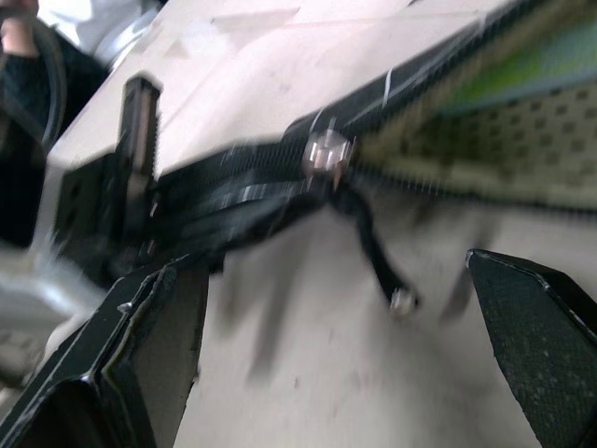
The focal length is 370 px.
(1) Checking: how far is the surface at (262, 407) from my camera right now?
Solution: About 14 cm.
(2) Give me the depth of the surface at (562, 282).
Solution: That's 7 cm.
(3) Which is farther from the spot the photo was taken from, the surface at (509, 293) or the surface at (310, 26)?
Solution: Looks like the surface at (310, 26).
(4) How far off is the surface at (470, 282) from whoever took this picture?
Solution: 11 cm.
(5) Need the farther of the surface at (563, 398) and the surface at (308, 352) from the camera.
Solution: the surface at (308, 352)
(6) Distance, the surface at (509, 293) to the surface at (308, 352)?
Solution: That's roughly 8 cm.
